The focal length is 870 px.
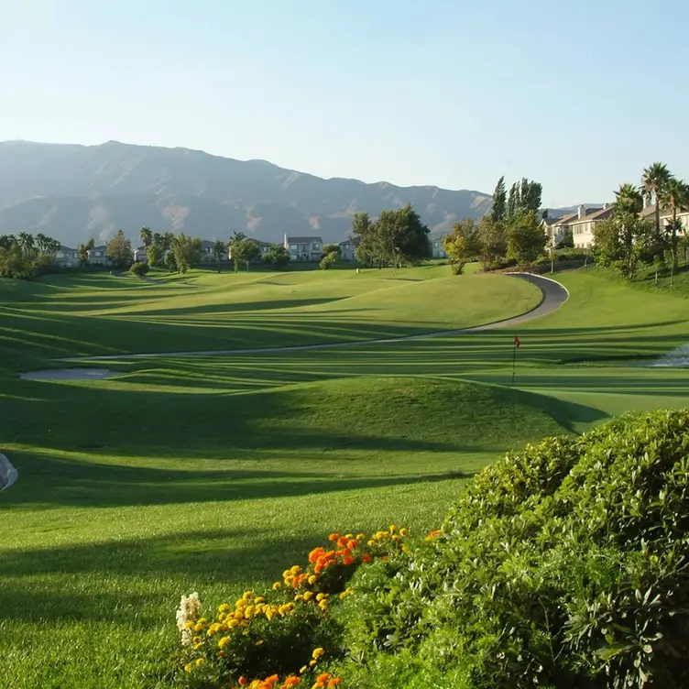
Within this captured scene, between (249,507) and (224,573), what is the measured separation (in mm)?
5682

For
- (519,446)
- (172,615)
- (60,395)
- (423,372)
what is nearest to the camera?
(172,615)

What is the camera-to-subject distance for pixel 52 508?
17.5 metres

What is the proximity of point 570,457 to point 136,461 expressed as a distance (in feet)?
62.1

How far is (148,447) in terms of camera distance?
84.1 ft

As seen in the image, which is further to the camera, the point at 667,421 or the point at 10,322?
the point at 10,322

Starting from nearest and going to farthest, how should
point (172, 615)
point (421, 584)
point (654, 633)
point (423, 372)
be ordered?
1. point (654, 633)
2. point (421, 584)
3. point (172, 615)
4. point (423, 372)

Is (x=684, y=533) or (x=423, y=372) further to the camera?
(x=423, y=372)

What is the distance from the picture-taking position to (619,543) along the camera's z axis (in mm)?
5418

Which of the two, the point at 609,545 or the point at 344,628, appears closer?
the point at 609,545

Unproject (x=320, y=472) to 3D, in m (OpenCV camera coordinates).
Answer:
(-0.62, 3.26, 22.23)

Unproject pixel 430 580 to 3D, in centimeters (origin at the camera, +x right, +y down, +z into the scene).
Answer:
(59, 163, 604)

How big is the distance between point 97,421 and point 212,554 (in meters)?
18.0

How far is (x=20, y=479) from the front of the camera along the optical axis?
20703 mm

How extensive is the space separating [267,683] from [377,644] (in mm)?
825

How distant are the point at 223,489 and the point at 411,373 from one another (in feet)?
91.9

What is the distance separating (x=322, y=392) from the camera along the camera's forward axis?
30.0 meters

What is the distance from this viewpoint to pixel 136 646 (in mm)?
7430

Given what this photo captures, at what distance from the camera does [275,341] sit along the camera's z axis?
66.2m

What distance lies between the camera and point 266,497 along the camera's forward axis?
58.5 ft

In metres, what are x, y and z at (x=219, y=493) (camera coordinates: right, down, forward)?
(-2.66, 3.17, 18.58)

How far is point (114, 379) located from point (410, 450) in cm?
2002

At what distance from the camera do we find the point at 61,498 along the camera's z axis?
1852 cm
